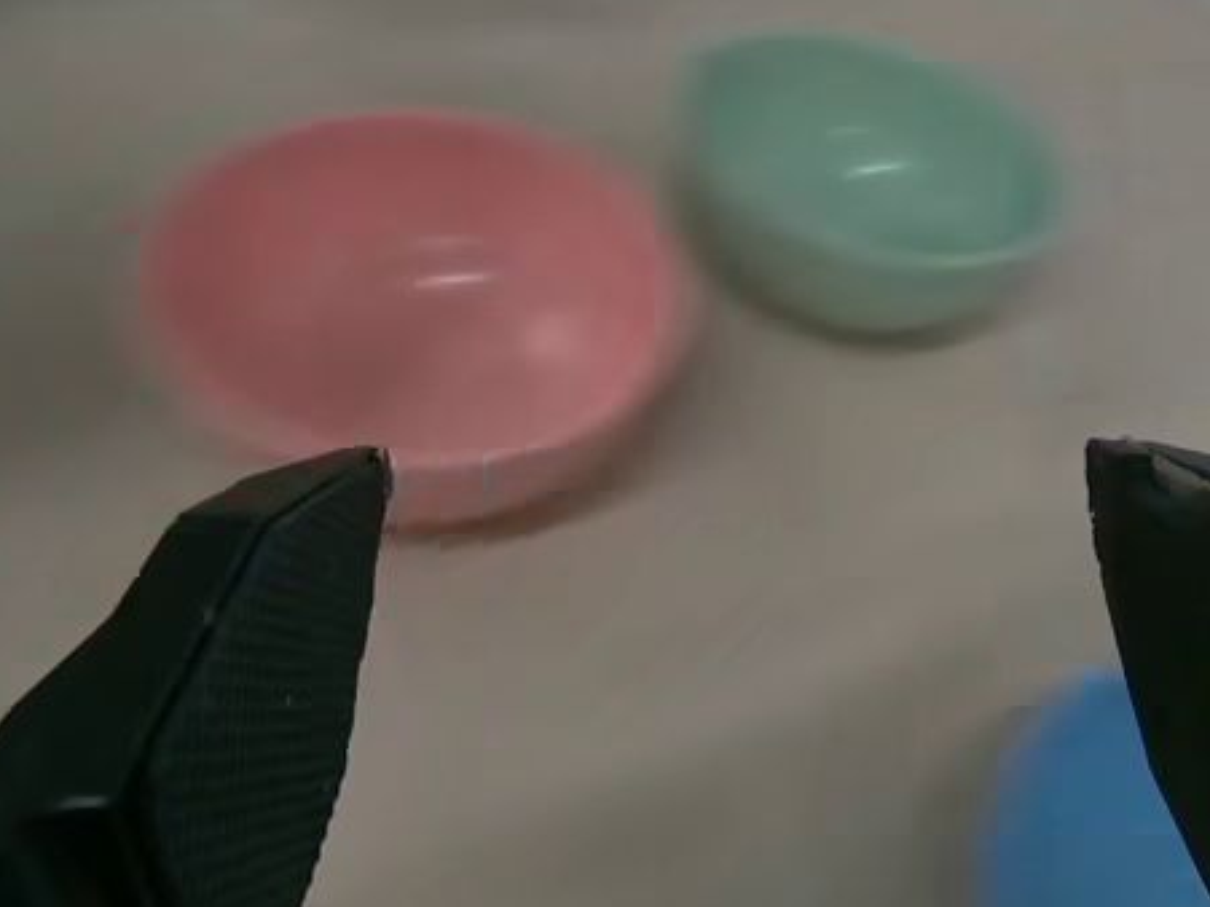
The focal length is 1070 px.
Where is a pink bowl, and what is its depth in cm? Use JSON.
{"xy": [430, 288], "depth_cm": 31.8}
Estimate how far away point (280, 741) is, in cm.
7.3
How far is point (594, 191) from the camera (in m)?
0.315
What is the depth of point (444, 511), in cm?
24.5
